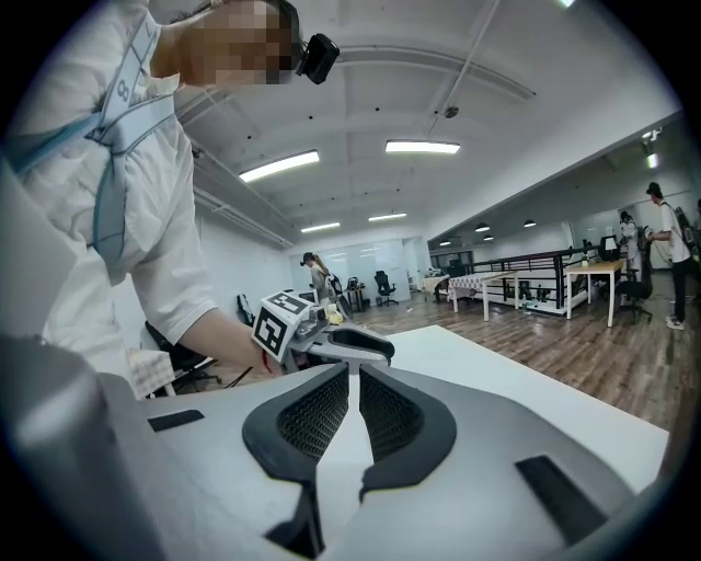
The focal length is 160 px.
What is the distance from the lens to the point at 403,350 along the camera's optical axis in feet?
1.992

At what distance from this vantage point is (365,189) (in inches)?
158.07

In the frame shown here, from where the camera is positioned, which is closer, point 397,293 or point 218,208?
point 218,208

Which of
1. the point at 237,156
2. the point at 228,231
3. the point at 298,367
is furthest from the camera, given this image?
the point at 228,231

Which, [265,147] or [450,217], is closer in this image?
[265,147]

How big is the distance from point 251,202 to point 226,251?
53.56 inches

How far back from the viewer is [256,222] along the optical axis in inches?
134.22

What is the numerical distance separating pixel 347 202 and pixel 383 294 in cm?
299.5

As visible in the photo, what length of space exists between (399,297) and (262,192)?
4.887 m

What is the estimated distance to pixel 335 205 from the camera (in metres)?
4.609

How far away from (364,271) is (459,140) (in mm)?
4221

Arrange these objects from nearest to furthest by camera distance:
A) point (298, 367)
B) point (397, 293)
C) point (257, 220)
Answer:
point (298, 367)
point (257, 220)
point (397, 293)

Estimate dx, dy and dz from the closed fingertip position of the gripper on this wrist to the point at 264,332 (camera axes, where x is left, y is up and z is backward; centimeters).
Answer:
(11.1, -1.8, -9.8)

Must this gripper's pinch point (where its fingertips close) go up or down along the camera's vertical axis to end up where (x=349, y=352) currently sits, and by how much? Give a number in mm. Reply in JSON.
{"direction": "down", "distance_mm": 33}

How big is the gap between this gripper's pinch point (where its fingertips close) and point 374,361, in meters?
0.088

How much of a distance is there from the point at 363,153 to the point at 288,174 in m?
1.577

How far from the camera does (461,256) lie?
191.14 inches

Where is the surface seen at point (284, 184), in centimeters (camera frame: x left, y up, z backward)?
(150.2, 213.7, -325.3)

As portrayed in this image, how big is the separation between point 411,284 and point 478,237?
2751mm

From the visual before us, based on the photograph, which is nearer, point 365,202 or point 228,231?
point 228,231

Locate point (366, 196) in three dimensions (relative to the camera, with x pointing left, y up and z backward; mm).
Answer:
(-419, 2380, -4410)

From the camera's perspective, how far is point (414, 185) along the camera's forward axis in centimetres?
402.8

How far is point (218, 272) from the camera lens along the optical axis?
8.295ft

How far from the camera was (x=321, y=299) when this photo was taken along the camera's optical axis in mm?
2415

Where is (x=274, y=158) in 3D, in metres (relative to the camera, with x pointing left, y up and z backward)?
(1.404, 2.221, -2.457)

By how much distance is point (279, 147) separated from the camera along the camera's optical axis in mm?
2259

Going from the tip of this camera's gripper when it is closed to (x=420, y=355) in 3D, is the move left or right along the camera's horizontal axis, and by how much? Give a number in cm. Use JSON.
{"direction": "right", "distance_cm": 25.1}
